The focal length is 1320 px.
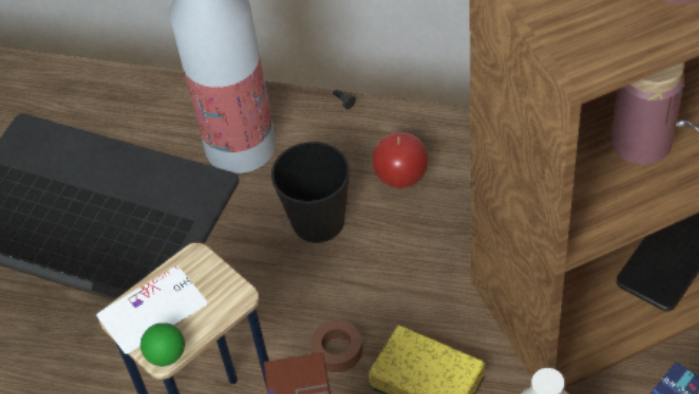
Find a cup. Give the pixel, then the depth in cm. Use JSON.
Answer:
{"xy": [313, 181], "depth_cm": 155.9}

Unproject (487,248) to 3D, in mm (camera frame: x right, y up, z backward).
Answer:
(146, -54, -1387)

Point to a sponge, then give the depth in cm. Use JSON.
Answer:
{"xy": [427, 376], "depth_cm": 139.0}

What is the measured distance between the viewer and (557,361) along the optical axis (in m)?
1.415

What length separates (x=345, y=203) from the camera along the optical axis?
4.978ft

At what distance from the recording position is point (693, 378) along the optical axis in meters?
1.167

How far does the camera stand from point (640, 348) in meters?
1.416

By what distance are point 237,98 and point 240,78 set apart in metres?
0.030

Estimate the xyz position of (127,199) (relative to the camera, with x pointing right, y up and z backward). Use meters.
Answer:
(-0.263, -0.003, -1.594)

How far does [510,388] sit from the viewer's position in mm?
1410

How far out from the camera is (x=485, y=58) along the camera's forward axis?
1167 mm

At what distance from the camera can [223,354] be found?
1393 millimetres

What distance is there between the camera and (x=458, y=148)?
5.310 ft
